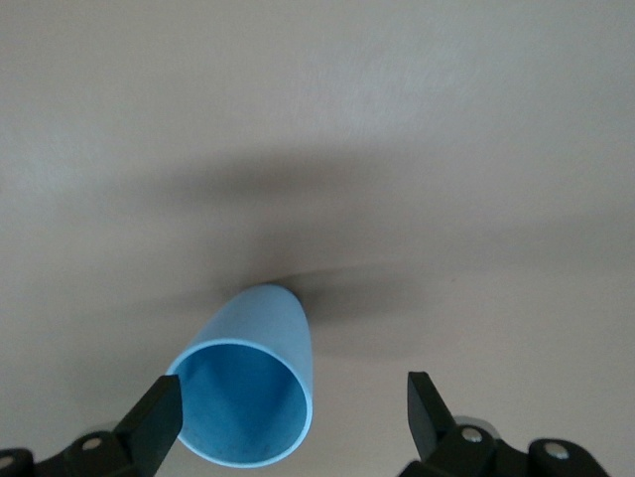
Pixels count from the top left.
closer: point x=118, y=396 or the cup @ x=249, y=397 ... The cup @ x=249, y=397.
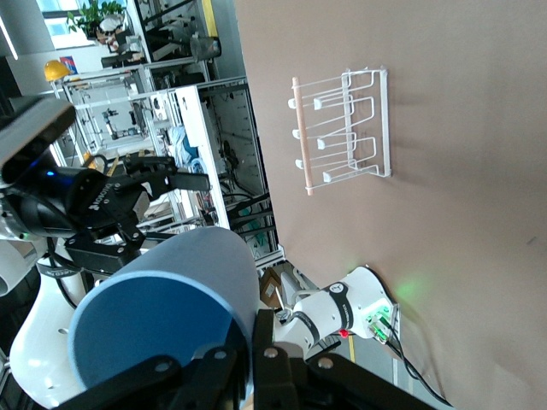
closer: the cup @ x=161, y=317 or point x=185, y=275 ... Point x=185, y=275.
